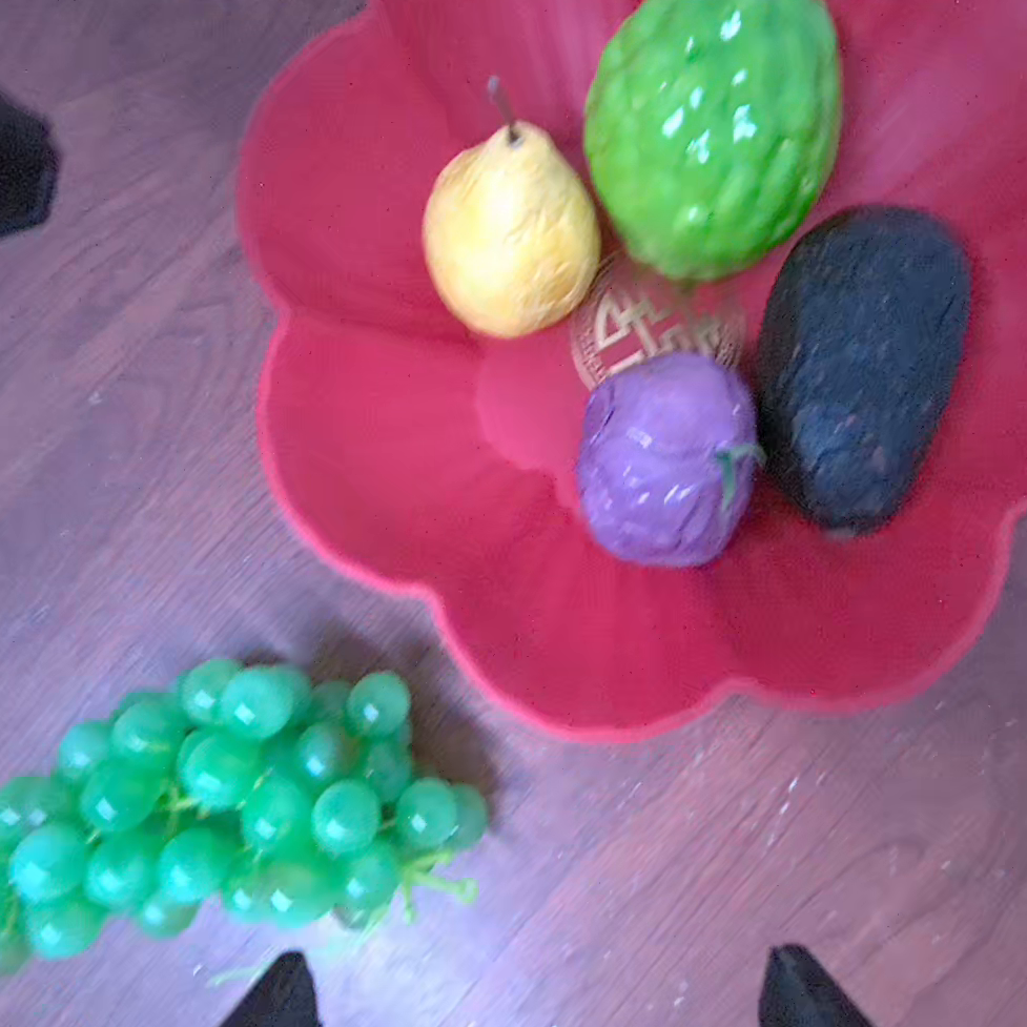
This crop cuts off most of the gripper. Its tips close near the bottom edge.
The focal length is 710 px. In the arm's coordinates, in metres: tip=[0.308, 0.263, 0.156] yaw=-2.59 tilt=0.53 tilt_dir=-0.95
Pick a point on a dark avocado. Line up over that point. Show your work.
Dark avocado: at (859, 364)
Going straight down, the gripper lands at: (549, 767)
Gap right in the picture ≈ 0.085 m
Gap up in the picture ≈ 0.112 m
Picture right, in the arm's axes = (cos(yaw), sin(yaw)) = (cos(-2.59), sin(-2.59)) = (-0.852, -0.524)
Picture up, in the arm's axes = (-sin(yaw), cos(yaw)) = (0.524, -0.852)
Move = gap right × picture right + gap up × picture up = 0.085 × (-0.852, -0.524) + 0.112 × (0.524, -0.852) = (-0.014, -0.140) m
New position = tip + move = (0.308, 0.263) + (-0.014, -0.140) = (0.294, 0.123) m
Length of the move = √((-0.014)² + (-0.140)²) = 0.141 m
Lined up to begin with (within 0.02 m)? 0.141 ≥ 0.02, so no
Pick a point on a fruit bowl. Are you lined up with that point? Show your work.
Fruit bowl: at (662, 646)
Going straight down, the gripper lands at: (549, 767)
Gap right in the picture ≈ 0.034 m
Gap up in the picture ≈ 0.040 m
Picture right, in the arm's axes = (cos(yaw), sin(yaw)) = (cos(-2.59), sin(-2.59)) = (-0.852, -0.524)
Picture up, in the arm's axes = (-sin(yaw), cos(yaw)) = (0.524, -0.852)
Move = gap right × picture right + gap up × picture up = 0.034 × (-0.852, -0.524) + 0.040 × (0.524, -0.852) = (-0.008, -0.052) m
New position = tip + move = (0.308, 0.263) + (-0.008, -0.052) = (0.300, 0.211) m
Length of the move = √((-0.008)² + (-0.052)²) = 0.053 m
Lined up (within 0.02 m)? 0.053 ≥ 0.02, so no
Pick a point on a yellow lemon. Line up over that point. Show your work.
Yellow lemon: at (512, 249)
Going straight down, the gripper lands at: (549, 767)
Gap right in the picture ≈ -0.010 m
Gap up in the picture ≈ 0.148 m
Picture right, in the arm's axes = (cos(yaw), sin(yaw)) = (cos(-2.59), sin(-2.59)) = (-0.852, -0.524)
Picture up, in the arm's axes = (-sin(yaw), cos(yaw)) = (0.524, -0.852)
Move = gap right × picture right + gap up × picture up = -0.010 × (-0.852, -0.524) + 0.148 × (0.524, -0.852) = (0.086, -0.121) m
New position = tip + move = (0.308, 0.263) + (0.086, -0.121) = (0.394, 0.142) m
Length of the move = √(0.086² + (-0.121)²) = 0.148 m
Lined up to begin with (within 0.02 m)? 0.148 ≥ 0.02, so no
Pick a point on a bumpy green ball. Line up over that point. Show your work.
Bumpy green ball: at (712, 121)
Going straight down, the gripper lands at: (549, 767)
Gap right in the picture ≈ 0.046 m
Gap up in the picture ≈ 0.174 m
Picture right, in the arm's axes = (cos(yaw), sin(yaw)) = (cos(-2.59), sin(-2.59)) = (-0.852, -0.524)
Picture up, in the arm's axes = (-sin(yaw), cos(yaw)) = (0.524, -0.852)
Move = gap right × picture right + gap up × picture up = 0.046 × (-0.852, -0.524) + 0.174 × (0.524, -0.852) = (0.052, -0.172) m
New position = tip + move = (0.308, 0.263) + (0.052, -0.172) = (0.360, 0.091) m
Length of the move = √(0.052² + (-0.172)²) = 0.180 m
Lined up to begin with (within 0.02 m)? 0.180 ≥ 0.02, so no
